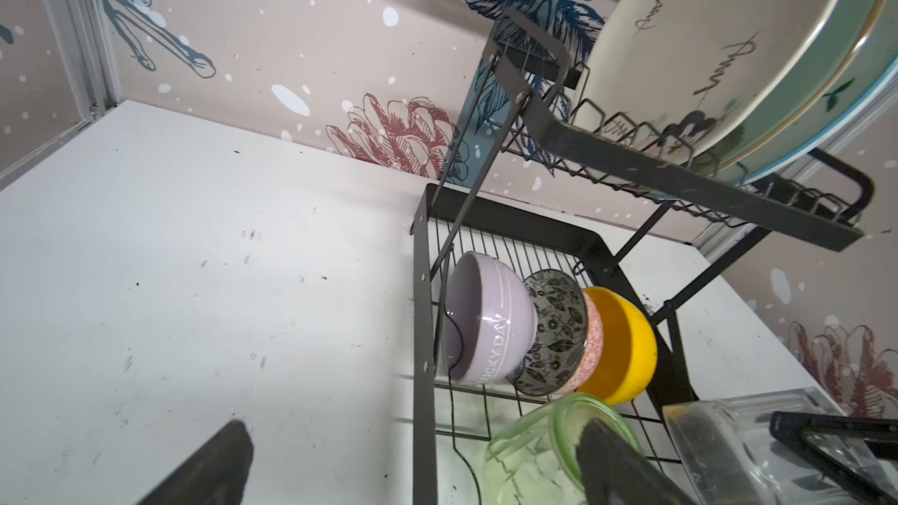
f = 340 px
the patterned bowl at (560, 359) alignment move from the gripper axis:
right 13 cm; down 13 cm
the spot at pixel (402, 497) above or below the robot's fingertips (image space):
below
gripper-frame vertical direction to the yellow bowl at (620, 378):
down
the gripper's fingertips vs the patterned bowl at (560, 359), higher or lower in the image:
lower
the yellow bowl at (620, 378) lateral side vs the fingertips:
right
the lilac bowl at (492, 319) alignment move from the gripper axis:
right 7 cm; down 8 cm
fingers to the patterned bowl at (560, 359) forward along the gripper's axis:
16 cm
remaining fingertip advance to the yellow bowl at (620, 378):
15 cm
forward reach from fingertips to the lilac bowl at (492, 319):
15 cm
